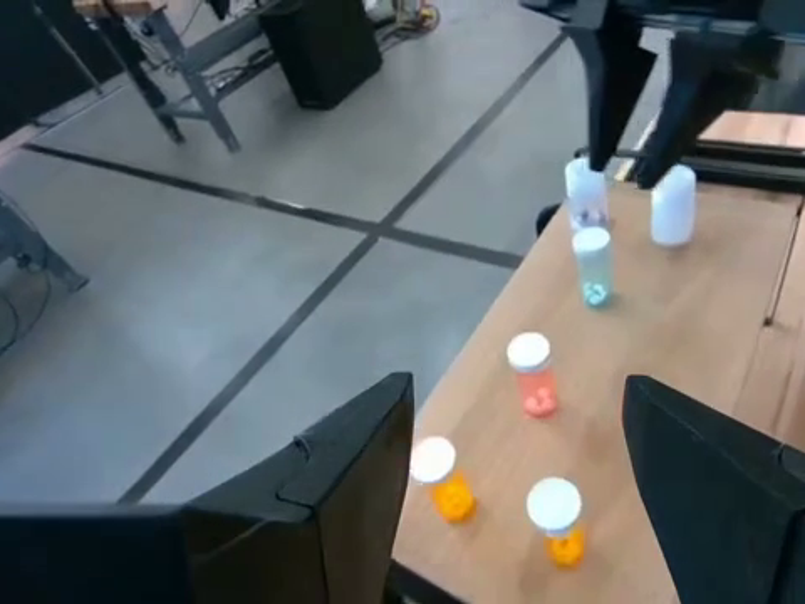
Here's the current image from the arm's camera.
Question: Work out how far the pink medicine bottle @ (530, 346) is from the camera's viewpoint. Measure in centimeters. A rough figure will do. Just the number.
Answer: 33

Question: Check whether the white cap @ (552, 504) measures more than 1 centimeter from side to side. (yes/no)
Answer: yes

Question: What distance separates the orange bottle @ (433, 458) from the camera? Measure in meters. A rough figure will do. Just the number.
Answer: 0.29

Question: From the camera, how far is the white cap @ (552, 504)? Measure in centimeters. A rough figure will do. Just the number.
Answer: 26

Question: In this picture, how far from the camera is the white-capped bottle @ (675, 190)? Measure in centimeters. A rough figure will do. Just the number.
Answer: 42

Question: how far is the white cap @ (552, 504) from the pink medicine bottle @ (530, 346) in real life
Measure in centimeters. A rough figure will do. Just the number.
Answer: 10

